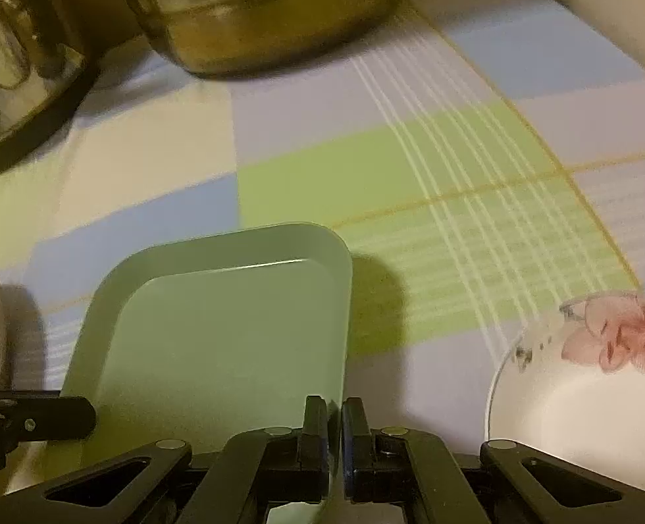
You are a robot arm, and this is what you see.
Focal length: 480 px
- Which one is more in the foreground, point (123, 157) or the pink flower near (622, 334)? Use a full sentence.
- The nearer to the camera, of point (123, 157) and the pink flower near (622, 334), is the pink flower near (622, 334).
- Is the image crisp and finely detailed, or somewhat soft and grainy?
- Somewhat soft and grainy
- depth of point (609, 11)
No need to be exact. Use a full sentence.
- Looking through the camera, point (609, 11) is about 0.30 meters away.
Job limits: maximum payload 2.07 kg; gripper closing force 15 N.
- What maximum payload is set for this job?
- 2.07 kg
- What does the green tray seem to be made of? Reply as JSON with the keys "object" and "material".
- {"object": "green tray", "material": "plastic"}
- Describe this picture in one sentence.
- A black two-fingered gripper is over a table with a pastel checked cloth, near a green tray, a white dish with a pink flower design, and shiny metal cookware at the top edge.
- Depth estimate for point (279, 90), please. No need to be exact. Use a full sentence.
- Point (279, 90) sits 0.36 meters from the camera.
